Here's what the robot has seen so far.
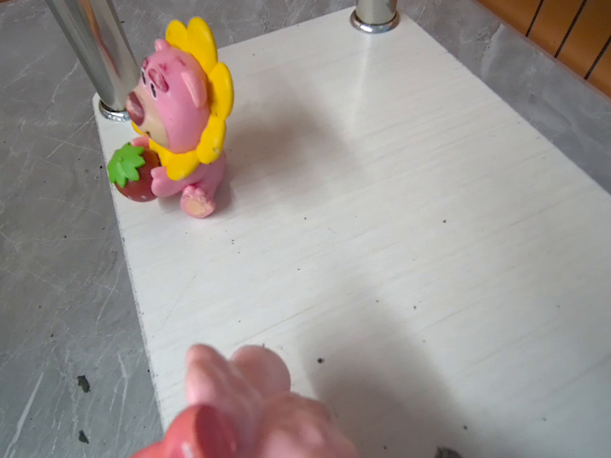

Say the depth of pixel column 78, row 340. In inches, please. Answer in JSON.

{"answer_in": 8.0}

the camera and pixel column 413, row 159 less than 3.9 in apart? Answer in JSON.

{"answer": false}

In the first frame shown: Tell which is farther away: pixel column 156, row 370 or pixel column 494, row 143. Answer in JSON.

{"answer": "pixel column 494, row 143"}

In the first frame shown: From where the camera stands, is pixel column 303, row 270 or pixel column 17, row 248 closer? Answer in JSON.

{"answer": "pixel column 303, row 270"}

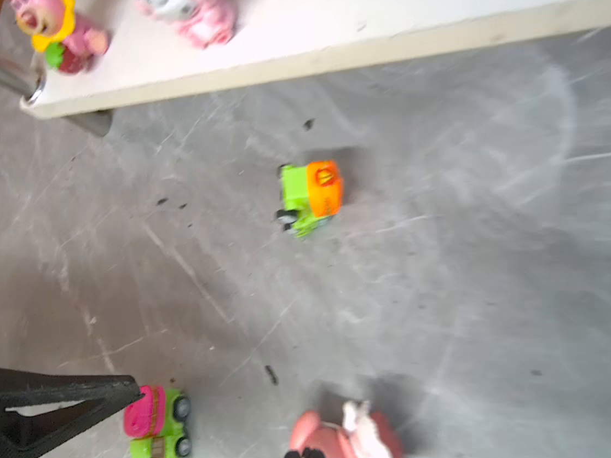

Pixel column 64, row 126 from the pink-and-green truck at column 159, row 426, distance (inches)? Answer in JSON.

{"answer_in": 13.5}

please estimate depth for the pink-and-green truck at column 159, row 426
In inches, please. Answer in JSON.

{"answer_in": 9.0}

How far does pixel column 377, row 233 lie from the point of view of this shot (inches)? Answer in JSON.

{"answer_in": 8.7}

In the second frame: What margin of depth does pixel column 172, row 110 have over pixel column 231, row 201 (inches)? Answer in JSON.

{"answer_in": 2.3}

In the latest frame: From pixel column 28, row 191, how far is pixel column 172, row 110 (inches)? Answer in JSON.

{"answer_in": 8.7}

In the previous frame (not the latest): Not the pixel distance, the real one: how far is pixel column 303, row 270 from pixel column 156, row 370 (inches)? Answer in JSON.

{"answer_in": 2.5}

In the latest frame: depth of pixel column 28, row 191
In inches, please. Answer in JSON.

{"answer_in": 16.6}

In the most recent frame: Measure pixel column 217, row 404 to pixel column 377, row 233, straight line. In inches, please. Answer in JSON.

{"answer_in": 5.9}

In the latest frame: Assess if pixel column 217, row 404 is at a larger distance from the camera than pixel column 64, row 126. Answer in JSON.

{"answer": false}

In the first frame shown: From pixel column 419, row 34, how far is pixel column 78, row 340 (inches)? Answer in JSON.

{"answer_in": 10.4}

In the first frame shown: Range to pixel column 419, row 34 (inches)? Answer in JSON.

{"answer_in": 9.3}

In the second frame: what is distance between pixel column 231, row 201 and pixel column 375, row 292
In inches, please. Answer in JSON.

{"answer_in": 5.1}

